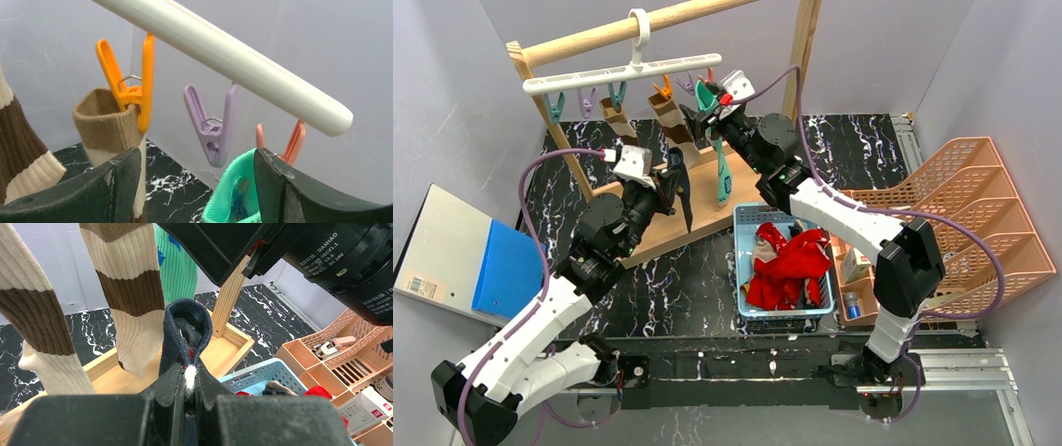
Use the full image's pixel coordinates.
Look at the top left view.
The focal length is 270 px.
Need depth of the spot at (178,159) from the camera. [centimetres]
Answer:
roughly 73.5 cm
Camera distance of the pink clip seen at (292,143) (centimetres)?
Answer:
roughly 17.5 cm
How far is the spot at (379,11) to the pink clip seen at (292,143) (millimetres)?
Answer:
roughly 322 mm
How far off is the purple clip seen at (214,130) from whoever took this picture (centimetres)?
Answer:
roughly 17.4 cm
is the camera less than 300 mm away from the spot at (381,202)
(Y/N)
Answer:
N
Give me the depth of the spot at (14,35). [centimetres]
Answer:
roughly 54.0 cm
